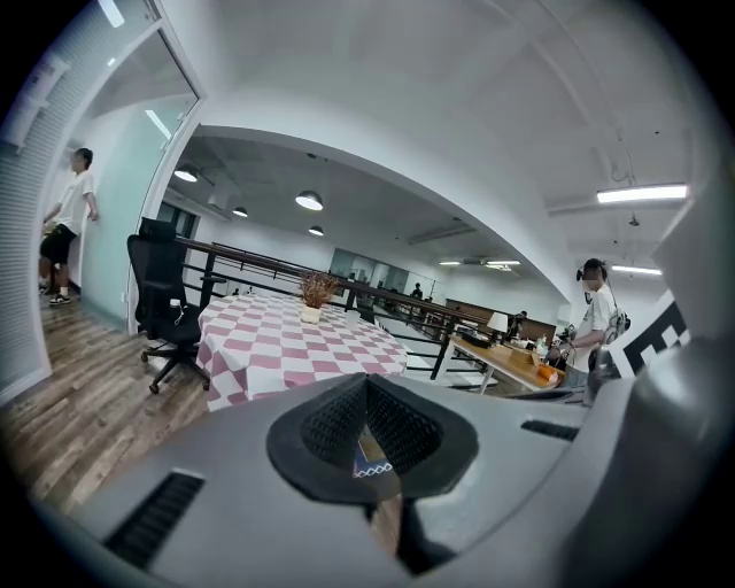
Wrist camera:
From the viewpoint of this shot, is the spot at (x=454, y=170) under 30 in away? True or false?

False

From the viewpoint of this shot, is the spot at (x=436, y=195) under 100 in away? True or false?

True

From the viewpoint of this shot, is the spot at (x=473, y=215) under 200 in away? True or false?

True

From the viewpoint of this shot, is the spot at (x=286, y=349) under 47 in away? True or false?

True

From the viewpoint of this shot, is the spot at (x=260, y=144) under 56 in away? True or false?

False

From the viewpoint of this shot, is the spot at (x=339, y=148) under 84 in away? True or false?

True

